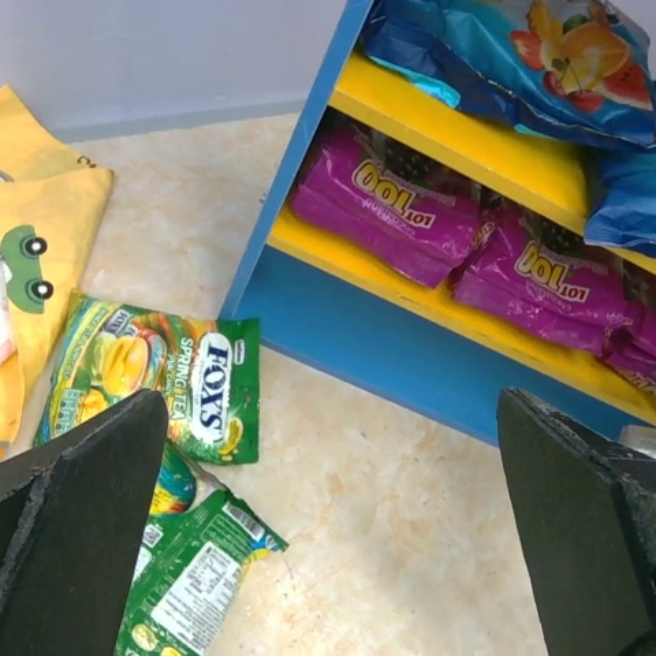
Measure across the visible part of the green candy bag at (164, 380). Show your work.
Actual size ≈ 16.3 cm
Edges: (56, 368), (258, 391)
Apparent size = sqrt((258 - 56)^2 + (391 - 368)^2) = 203 px
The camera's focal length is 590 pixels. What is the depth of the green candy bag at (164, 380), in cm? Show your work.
Distance from the camera = focal length * actual size / apparent size = 590 * 16.3 / 203 = 47.4 cm
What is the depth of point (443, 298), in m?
0.469
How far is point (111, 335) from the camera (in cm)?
47.6
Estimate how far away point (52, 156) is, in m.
0.580
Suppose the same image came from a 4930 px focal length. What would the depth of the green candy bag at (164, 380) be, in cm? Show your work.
Distance from the camera = focal length * actual size / apparent size = 4930 * 16.3 / 203 = 395.9 cm
